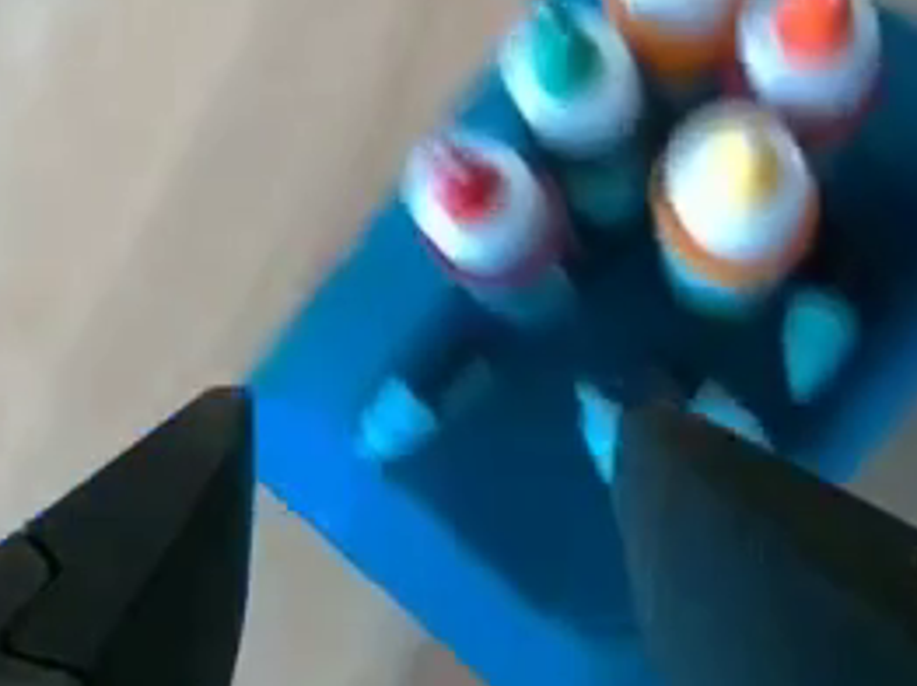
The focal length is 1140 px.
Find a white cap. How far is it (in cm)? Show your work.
Position in the image: (488, 243)
Edges: (425, 233), (526, 169)
Apparent size = sqrt((526 - 425)^2 + (233 - 169)^2) = 120 px
Real size ≈ 2.6 cm
Distance = focal length * real size / apparent size = 1140 * 2.6 / 120 = 24.7 cm
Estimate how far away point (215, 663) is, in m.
0.09
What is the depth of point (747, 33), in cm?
24.7
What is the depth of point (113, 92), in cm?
39.4
